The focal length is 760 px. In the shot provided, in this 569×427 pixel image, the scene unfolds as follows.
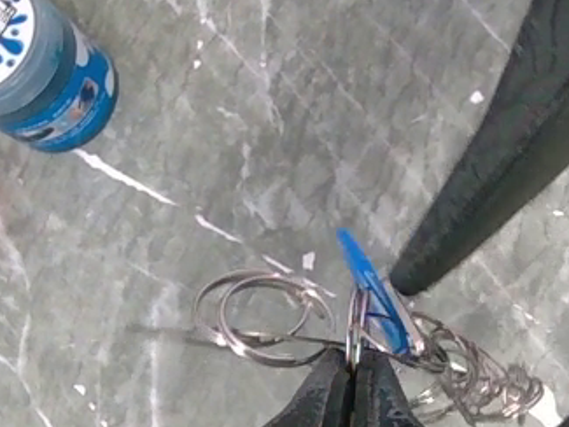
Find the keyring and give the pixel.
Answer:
(256,319)

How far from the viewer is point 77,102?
15.17 inches

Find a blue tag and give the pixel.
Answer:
[370,287]

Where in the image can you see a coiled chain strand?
(484, 385)

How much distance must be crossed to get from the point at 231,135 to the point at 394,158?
0.274ft

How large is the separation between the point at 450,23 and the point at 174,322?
199 mm

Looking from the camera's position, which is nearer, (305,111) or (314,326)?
(314,326)

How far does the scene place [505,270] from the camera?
33.4 cm

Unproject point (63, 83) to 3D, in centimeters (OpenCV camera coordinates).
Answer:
(-10.0, -5.9, 37.2)

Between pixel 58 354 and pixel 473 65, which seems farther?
pixel 58 354

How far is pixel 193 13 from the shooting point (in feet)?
1.356

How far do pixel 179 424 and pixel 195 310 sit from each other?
0.054m

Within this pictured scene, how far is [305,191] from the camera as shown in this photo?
37.1 cm

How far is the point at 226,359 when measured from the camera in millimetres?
361

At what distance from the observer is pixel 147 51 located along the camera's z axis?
41.5 cm

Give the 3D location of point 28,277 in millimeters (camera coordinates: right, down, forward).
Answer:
(-127, 33, 402)

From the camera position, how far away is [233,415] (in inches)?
13.91

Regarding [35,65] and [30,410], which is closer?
[35,65]

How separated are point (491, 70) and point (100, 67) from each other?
0.631 feet

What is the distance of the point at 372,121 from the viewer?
37.0cm
